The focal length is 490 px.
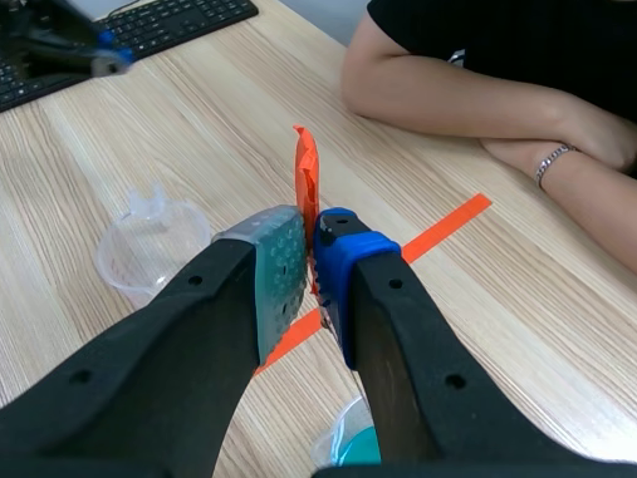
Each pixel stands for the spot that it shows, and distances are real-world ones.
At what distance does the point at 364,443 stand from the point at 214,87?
0.513 m

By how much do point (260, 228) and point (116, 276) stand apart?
0.365 metres

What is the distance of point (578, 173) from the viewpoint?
1.578 ft

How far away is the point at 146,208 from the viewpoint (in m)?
0.461

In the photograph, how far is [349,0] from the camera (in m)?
0.894

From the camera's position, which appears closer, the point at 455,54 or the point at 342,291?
the point at 342,291

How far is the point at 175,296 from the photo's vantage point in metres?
0.085

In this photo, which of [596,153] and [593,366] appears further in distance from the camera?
[596,153]

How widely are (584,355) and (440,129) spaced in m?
0.289

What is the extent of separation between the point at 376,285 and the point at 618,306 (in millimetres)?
452

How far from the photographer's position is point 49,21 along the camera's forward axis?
0.402m

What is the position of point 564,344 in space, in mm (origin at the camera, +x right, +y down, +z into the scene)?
(222, 96, 430)

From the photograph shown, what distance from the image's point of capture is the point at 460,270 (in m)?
0.484

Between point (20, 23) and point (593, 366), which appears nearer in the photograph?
point (20, 23)

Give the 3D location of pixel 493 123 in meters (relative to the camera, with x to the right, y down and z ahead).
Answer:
(0.194, -0.128, 0.527)

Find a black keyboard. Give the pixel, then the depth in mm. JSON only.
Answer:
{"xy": [137, 25], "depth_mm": 765}

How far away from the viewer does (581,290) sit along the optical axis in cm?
45.8

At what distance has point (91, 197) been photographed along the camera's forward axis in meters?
0.580
